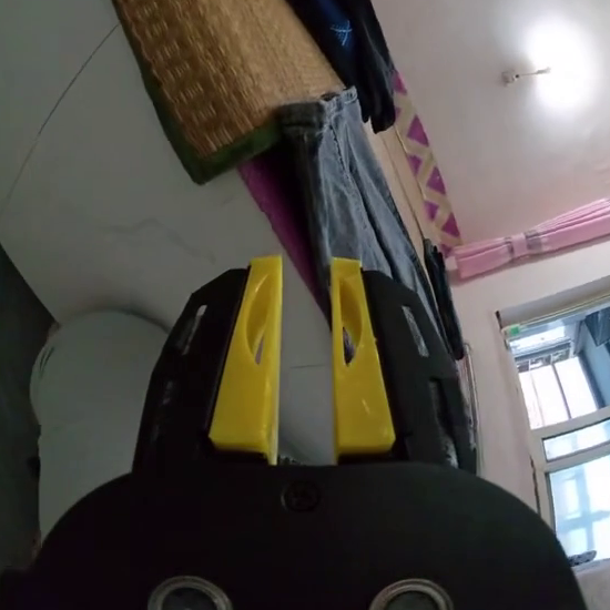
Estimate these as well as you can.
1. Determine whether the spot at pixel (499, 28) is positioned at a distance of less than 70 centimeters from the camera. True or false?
False
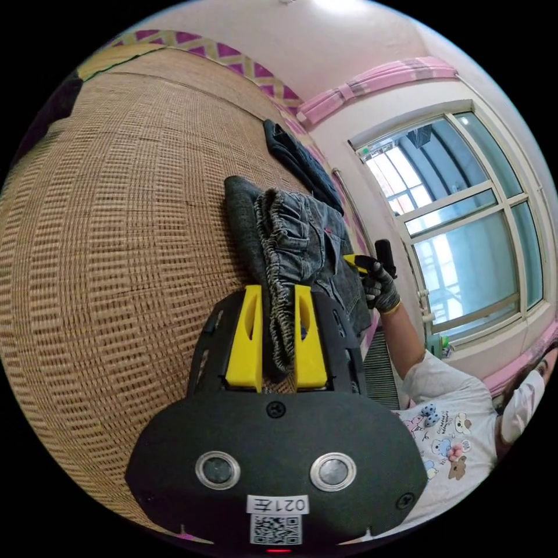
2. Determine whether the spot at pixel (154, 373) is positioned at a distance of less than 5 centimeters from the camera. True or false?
False
